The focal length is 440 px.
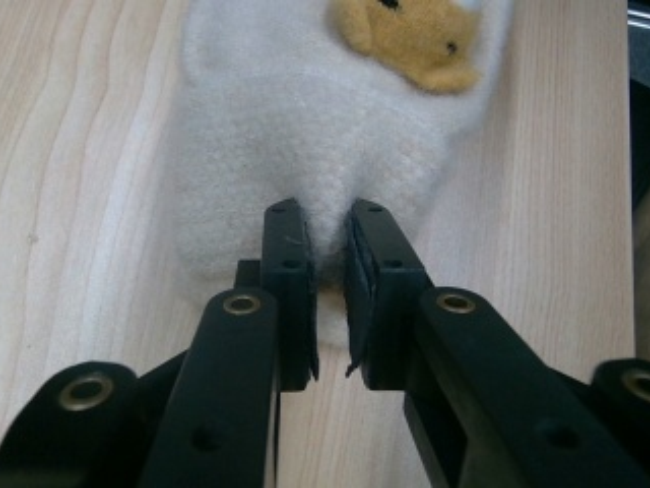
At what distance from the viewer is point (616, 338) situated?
17.3 cm

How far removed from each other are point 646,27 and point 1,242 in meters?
1.255

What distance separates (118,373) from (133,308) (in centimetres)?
10.8

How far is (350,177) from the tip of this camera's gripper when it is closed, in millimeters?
24

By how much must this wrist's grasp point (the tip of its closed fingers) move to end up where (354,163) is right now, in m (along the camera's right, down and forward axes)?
(0.005, -0.027, 0.003)

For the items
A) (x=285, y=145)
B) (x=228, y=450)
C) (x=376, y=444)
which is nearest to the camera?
(x=228, y=450)

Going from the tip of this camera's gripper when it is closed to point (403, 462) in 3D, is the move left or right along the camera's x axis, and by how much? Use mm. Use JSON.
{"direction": "right", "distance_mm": 24}

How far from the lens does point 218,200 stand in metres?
0.119

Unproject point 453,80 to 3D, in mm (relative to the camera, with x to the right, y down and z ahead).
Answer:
(45, -57, 156)

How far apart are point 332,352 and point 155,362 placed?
0.063 metres

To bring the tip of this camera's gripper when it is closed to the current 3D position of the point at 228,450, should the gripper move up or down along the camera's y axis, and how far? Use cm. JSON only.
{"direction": "down", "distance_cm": 1.6}

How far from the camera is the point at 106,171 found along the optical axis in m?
0.173

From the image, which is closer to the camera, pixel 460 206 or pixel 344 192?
pixel 344 192

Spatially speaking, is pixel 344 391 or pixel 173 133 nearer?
pixel 344 391

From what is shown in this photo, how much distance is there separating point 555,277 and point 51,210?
0.655 ft

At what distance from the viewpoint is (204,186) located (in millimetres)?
120

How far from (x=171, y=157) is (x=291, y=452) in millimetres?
122

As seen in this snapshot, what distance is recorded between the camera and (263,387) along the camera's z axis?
57 millimetres

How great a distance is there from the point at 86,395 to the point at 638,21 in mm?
1278

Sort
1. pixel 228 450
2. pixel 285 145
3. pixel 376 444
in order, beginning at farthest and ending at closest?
1. pixel 376 444
2. pixel 285 145
3. pixel 228 450

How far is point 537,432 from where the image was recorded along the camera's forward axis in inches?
2.02

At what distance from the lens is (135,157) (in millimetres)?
176

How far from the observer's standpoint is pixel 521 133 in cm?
19.5

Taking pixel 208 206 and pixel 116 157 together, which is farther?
pixel 116 157

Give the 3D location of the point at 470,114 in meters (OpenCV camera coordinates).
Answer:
(0.051, -0.045, 0.158)

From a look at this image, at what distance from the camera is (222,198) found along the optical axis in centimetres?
11.9

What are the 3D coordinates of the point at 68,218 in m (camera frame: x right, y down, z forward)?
(-0.101, -0.010, 0.165)
